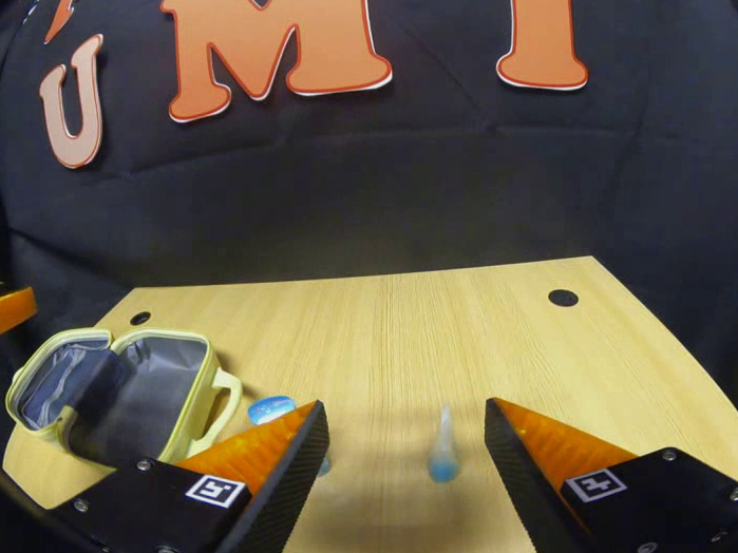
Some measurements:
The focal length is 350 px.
Guess how far the spot at pixel [143, 374] is from the lens. 0.450 meters
From where this photo was taken, how far away is the spot at pixel [375, 327]? 0.536 meters
Find the depth of the spot at pixel [524, 221]. 0.570 meters
